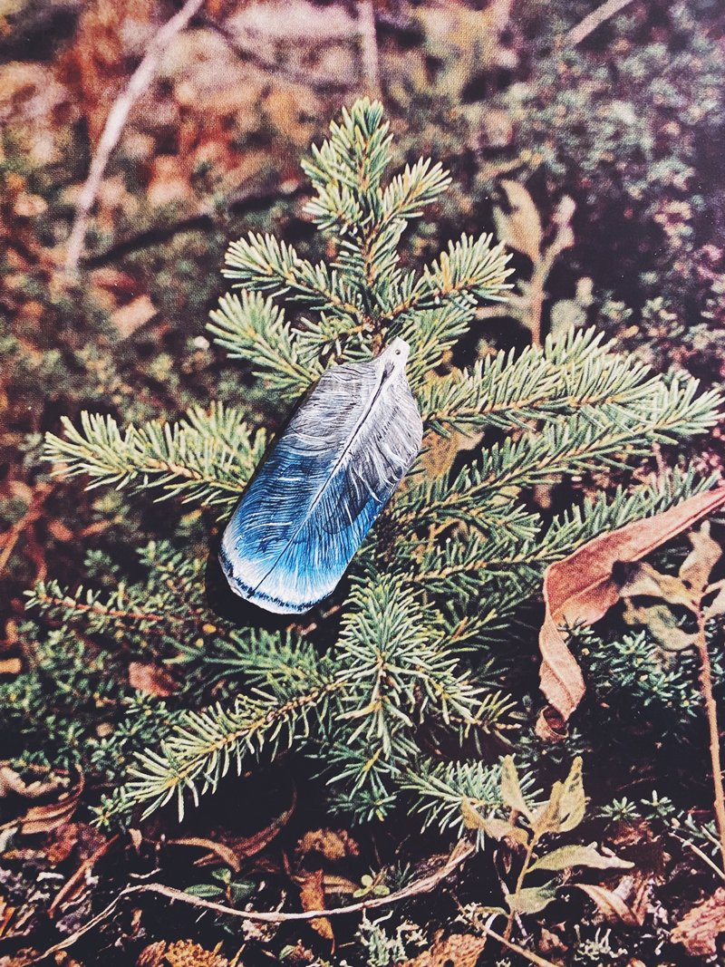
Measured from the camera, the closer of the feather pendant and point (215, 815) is the feather pendant.
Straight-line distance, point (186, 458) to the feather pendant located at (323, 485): 3.3cm.
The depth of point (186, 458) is 17.8cm.
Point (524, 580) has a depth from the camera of 18.8cm.
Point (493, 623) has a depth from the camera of 18.9cm.
